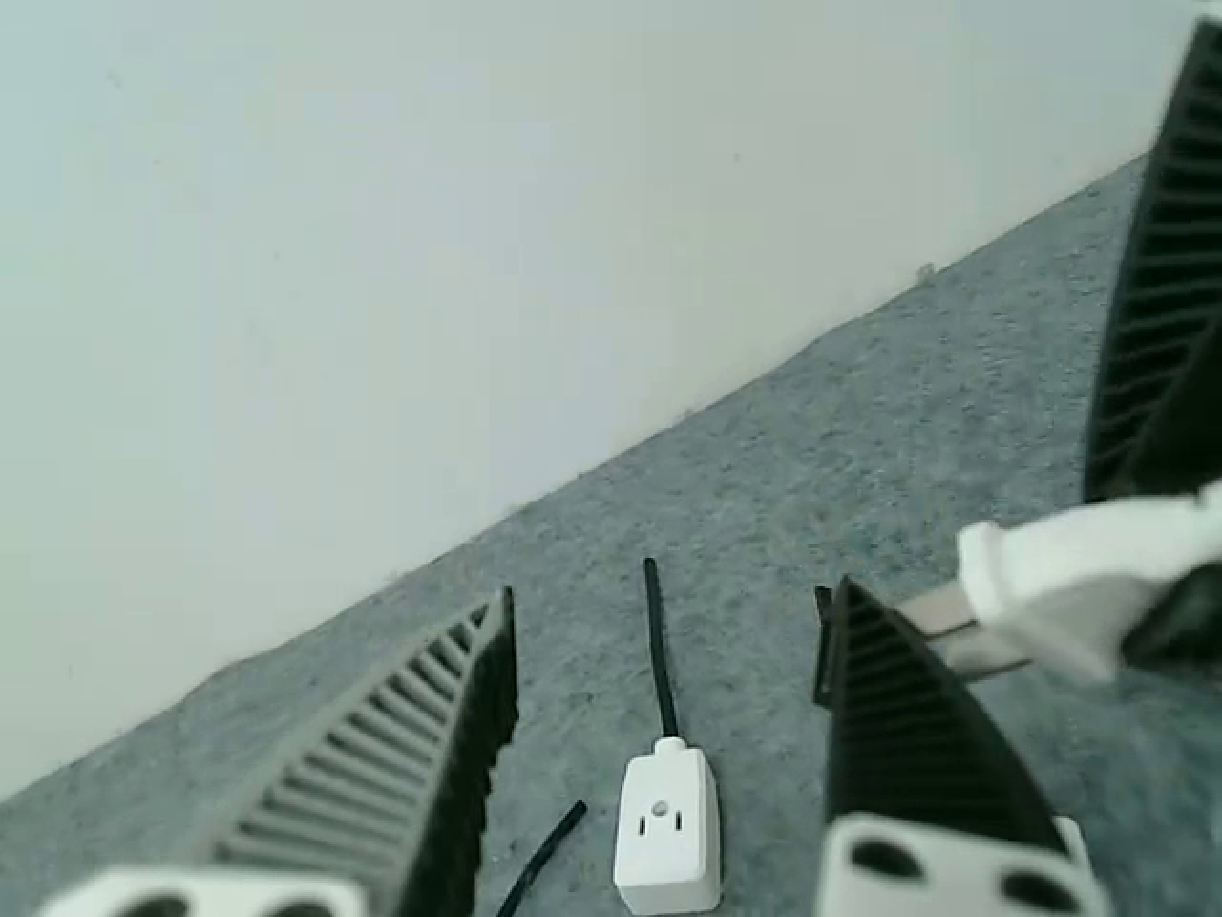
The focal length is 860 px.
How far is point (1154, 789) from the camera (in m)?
0.242
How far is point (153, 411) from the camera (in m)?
0.431
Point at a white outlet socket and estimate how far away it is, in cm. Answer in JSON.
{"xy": [667, 841], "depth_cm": 26.7}
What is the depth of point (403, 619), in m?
0.468
